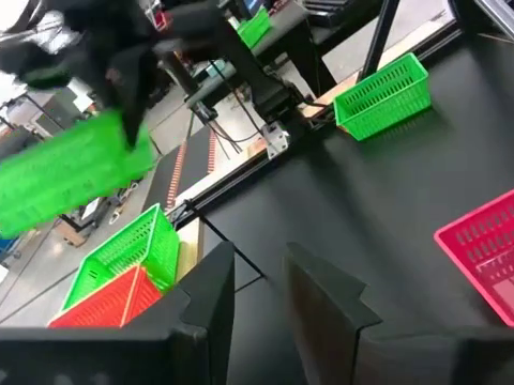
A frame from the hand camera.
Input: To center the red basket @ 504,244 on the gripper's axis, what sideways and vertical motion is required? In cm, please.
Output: 26.1 centimeters to the right; 10.5 centimeters down
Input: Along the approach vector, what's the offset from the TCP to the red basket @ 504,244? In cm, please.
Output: 20.4 centimeters
